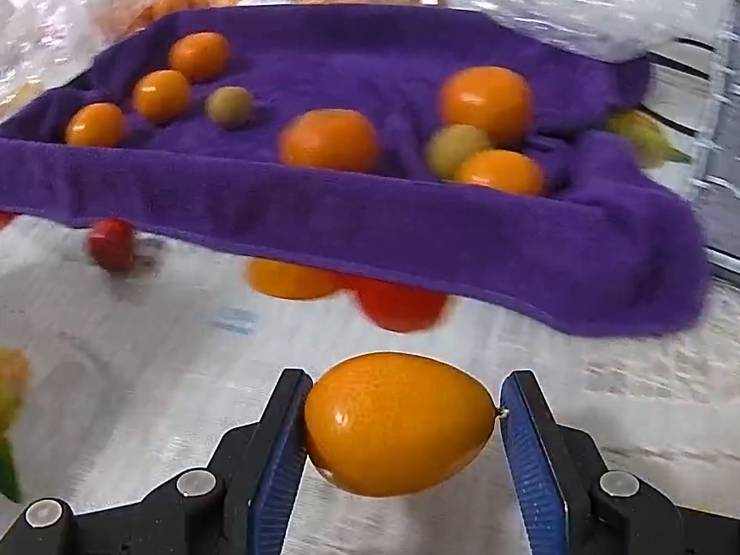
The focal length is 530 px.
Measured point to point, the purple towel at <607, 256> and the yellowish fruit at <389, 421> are 9.7 cm apart.
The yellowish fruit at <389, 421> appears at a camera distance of 9.7 cm.
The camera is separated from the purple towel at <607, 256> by 16.0 cm.
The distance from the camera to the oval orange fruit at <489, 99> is 22.9 cm.
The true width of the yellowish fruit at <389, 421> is 3.9 cm.
